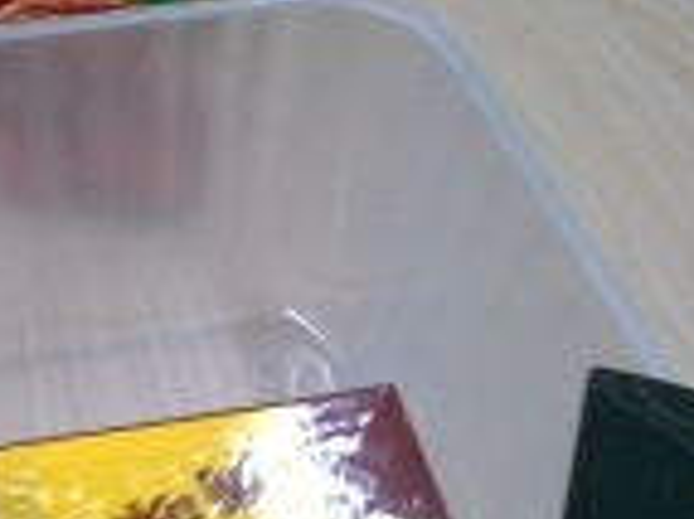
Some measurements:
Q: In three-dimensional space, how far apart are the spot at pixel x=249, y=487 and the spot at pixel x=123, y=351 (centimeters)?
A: 16.5 cm
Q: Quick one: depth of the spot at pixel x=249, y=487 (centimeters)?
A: 10.7 cm
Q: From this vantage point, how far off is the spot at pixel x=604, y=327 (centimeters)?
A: 18.2 cm
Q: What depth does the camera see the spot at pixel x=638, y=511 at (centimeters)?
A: 9.4 cm
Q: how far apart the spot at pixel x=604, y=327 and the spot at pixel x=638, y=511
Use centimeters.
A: 9.0 cm
